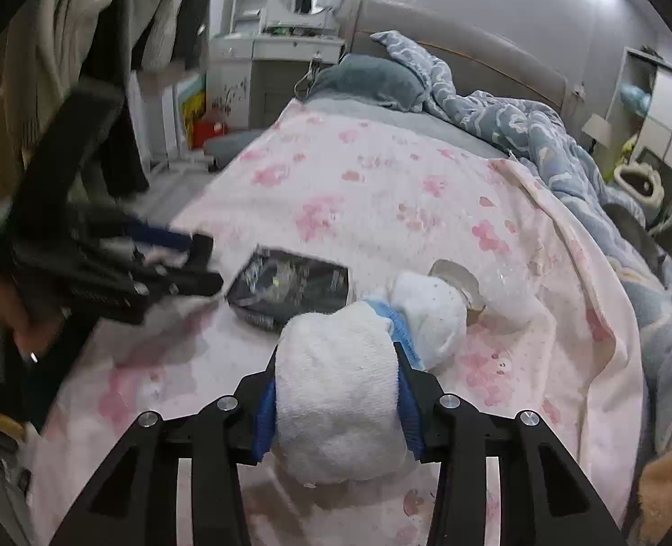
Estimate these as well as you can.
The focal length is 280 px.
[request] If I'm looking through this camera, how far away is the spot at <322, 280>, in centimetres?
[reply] Approx. 18 centimetres.
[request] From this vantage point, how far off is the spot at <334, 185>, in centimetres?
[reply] Approx. 31 centimetres.
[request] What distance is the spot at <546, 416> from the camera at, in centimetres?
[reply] Approx. 14 centimetres.
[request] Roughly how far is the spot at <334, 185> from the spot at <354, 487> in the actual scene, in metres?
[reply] Approx. 0.29 metres.
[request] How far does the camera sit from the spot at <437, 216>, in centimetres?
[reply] Approx. 30 centimetres.
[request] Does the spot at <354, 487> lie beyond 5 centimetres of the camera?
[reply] Yes.
